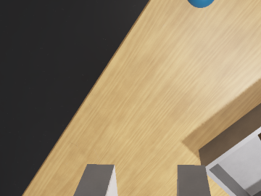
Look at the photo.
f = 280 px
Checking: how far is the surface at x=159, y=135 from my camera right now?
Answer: 45.2 centimeters
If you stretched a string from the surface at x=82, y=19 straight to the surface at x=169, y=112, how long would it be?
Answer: 75.3 centimeters
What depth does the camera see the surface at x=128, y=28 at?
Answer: 107.3 centimeters
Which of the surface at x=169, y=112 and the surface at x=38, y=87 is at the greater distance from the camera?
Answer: The surface at x=38, y=87
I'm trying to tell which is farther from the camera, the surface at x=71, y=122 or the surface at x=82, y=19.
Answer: The surface at x=82, y=19
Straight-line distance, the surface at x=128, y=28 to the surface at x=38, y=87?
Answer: 44.1 centimeters
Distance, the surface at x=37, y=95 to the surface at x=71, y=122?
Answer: 81.3 centimeters
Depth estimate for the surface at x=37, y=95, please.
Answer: 122.3 centimeters
